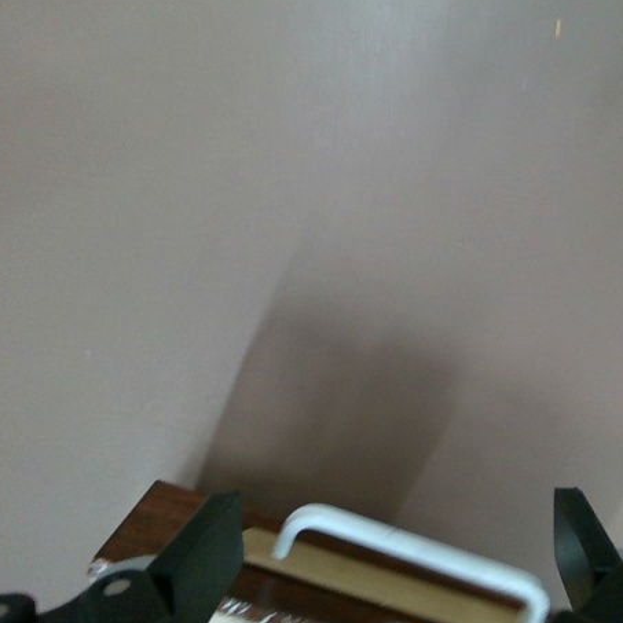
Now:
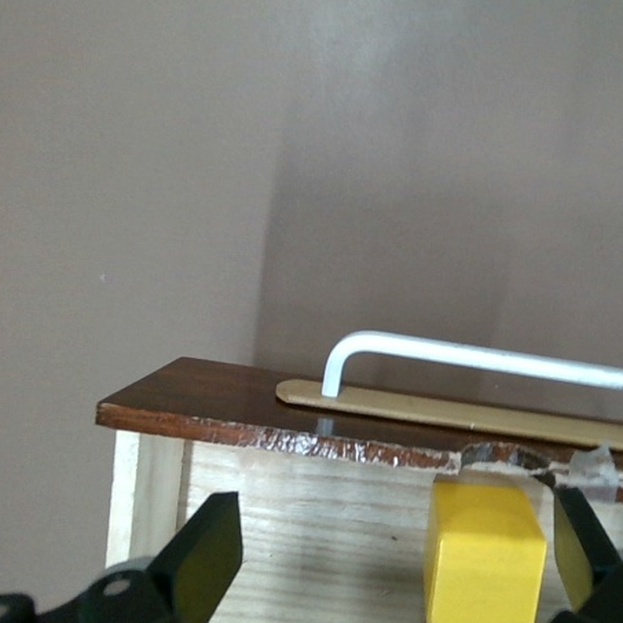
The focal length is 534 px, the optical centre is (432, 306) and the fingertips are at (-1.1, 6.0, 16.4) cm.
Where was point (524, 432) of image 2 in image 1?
[425, 613]
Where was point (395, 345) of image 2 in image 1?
[340, 528]
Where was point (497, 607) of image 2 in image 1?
out of view
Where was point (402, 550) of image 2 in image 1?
out of view
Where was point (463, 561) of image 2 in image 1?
out of view
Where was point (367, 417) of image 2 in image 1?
[304, 584]
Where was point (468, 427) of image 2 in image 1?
[382, 603]
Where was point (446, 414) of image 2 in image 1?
[367, 586]
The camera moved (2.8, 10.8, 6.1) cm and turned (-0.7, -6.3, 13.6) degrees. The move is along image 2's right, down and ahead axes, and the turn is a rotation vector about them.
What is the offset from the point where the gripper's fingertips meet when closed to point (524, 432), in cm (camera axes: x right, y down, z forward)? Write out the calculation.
In image 1: (425, 613)
Lens distortion: small
Without the rotation = (425, 613) rotated by (0.7, 6.3, -13.6) degrees = (555, 594)
Disparity in y = 594 − 432 = 162 px
Pixels from centre = 594 − 306 = 288 px
Depth = (focal length × move down − pixels from centre × move ahead) ÷ disparity = (534 × 10.8 − 288 × 6.1) ÷ 162 = (5767.2 − 1756.8) ÷ 162 = 4010.4 ÷ 162 = 24.8 cm
Right of the camera = (x − centre x) × depth ÷ focal length = (524 − 432) × 24.8 ÷ 534 = 4.3 cm
Down from the camera = (y − centre y) × depth ÷ focal length = (432 − 306) × 24.8 ÷ 534 = 5.9 cm
From the fingertips = (right, down, depth) − fingertips = (4.3, 5.9, 24.8) − (-1.1, 6.0, 16.4) = (5.4, -0.1, 8.4) cm
Between the fingers? no
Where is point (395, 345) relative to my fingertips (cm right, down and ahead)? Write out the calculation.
In image 1: (340, 528)
Lens distortion: small
Without the rotation = (340, 528) rotated by (0.7, 6.3, -13.6) degrees = (452, 527)
Disparity in y = 527 − 345 = 182 px
Pixels from centre = 527 − 306 = 221 px
Depth = (focal length × move down − pixels from centre × move ahead) ÷ disparity = (534 × 10.8 − 221 × 6.1) ÷ 182 = (5767.2 − 1348.1) ÷ 182 = 4419.1 ÷ 182 = 24.3 cm
Right of the camera = (x − centre x) × depth ÷ focal length = (395 − 432) × 24.3 ÷ 534 = -1.7 cm
Down from the camera = (y − centre y) × depth ÷ focal length = (345 − 306) × 24.3 ÷ 534 = 1.8 cm
From the fingertips = (right, down, depth) − fingertips = (-1.7, 1.8, 24.3) − (-1.1, 6.0, 16.4) = (-0.6, -4.2, 7.9) cm
Between the fingers? no
